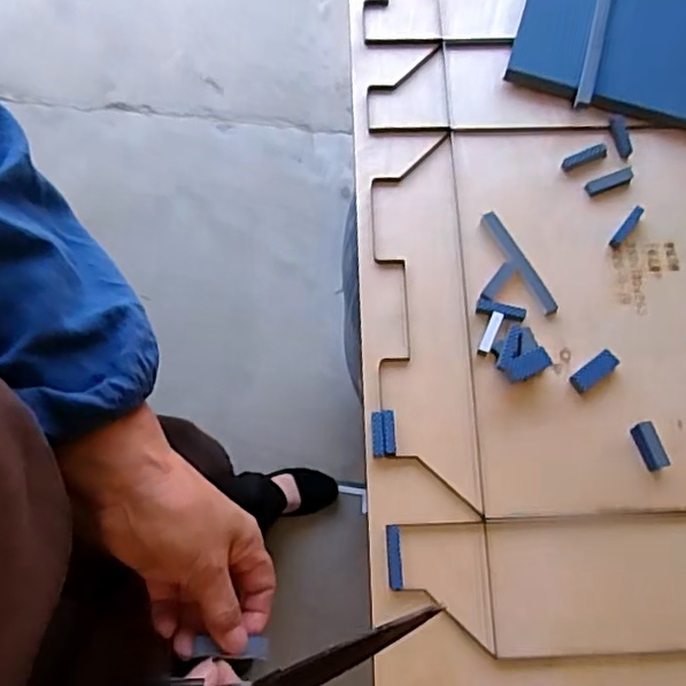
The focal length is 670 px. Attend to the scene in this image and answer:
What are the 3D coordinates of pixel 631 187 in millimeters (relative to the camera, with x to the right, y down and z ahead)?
(259, -139, 604)

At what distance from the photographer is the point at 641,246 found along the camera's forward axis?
23.08 inches

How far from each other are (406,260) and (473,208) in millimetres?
79

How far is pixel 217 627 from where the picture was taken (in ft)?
1.241

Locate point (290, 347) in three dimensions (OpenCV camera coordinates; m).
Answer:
(-0.117, 0.011, 1.500)

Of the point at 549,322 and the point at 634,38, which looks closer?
the point at 549,322

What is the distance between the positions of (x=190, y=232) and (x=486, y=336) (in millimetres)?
1221

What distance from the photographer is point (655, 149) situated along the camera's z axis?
0.617 metres

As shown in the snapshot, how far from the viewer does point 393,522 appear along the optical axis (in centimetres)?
50.5

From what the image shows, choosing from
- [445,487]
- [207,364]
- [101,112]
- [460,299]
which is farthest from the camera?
[101,112]

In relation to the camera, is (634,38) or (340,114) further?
(340,114)

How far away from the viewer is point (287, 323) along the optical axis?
151.8cm

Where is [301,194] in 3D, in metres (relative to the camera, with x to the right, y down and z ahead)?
(-0.096, -0.346, 1.599)

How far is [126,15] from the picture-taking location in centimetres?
184.1

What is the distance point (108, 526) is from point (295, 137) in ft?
4.681

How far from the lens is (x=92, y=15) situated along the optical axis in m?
1.818

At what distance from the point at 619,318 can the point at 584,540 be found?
0.619ft

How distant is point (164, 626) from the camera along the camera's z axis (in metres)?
0.389

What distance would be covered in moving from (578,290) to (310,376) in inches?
36.96

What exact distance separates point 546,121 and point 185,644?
0.530 metres

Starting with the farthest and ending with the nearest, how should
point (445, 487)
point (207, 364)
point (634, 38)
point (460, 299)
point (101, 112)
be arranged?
point (101, 112)
point (207, 364)
point (634, 38)
point (460, 299)
point (445, 487)

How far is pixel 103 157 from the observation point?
167.3 centimetres

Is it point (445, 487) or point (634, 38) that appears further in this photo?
point (634, 38)
